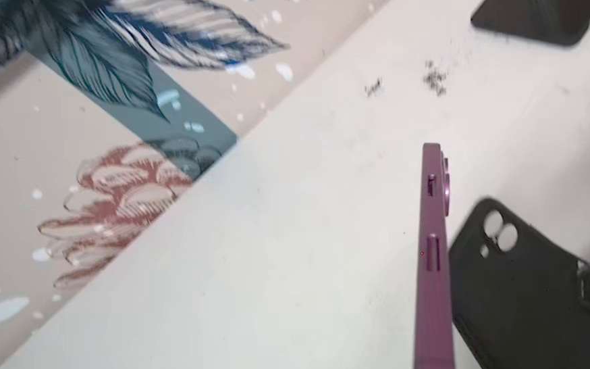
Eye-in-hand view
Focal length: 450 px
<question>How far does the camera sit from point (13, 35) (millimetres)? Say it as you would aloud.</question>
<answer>Six hundred fourteen millimetres.</answer>
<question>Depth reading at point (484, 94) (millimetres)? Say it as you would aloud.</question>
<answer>Four hundred fifty-four millimetres.</answer>
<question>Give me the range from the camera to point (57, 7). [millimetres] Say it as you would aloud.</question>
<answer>Six hundred ten millimetres.</answer>
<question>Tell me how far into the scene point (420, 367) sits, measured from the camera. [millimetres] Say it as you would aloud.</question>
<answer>Eighty-five millimetres.</answer>
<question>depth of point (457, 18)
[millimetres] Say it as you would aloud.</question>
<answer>Five hundred fifty-six millimetres.</answer>
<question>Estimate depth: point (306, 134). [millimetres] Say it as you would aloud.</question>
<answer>Six hundred twenty-five millimetres.</answer>
